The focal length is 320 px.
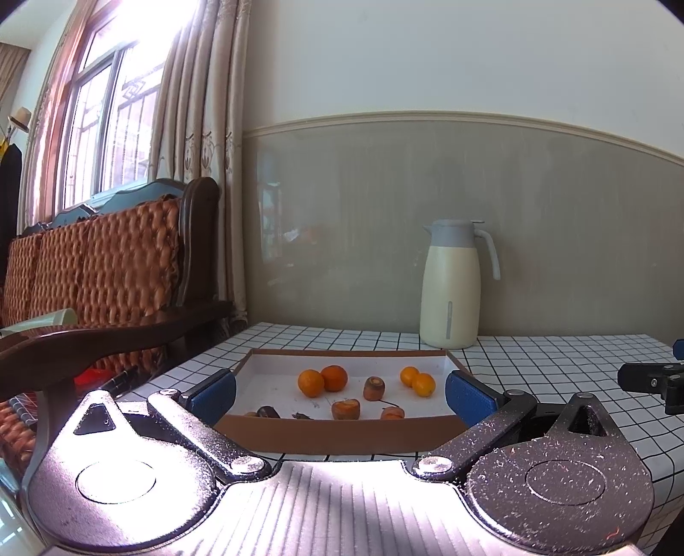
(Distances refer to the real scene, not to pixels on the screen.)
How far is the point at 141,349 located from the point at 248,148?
0.640m

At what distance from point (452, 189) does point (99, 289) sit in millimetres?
1051

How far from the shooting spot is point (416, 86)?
0.719 meters

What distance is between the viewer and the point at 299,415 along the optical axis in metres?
0.349

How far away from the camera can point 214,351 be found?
624 mm

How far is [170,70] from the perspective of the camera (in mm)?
765

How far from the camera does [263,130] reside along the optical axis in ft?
2.710

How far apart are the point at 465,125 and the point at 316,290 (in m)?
0.597

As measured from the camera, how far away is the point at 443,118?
2.322ft

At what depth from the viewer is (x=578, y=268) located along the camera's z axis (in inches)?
26.62

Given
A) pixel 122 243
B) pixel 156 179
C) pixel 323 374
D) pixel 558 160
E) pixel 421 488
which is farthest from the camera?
pixel 156 179

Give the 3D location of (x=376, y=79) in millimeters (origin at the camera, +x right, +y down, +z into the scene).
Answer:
(99, -601, 742)

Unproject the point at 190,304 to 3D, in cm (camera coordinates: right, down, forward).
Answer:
(-37.1, 2.2, 72.9)

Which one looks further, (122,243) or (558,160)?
(122,243)

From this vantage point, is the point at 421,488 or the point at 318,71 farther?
the point at 318,71

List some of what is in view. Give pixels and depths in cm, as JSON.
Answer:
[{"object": "woven-backed wooden bench", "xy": [107, 265], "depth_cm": 78.0}]

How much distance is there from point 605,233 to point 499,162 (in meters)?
0.365

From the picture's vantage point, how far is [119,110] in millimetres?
1111
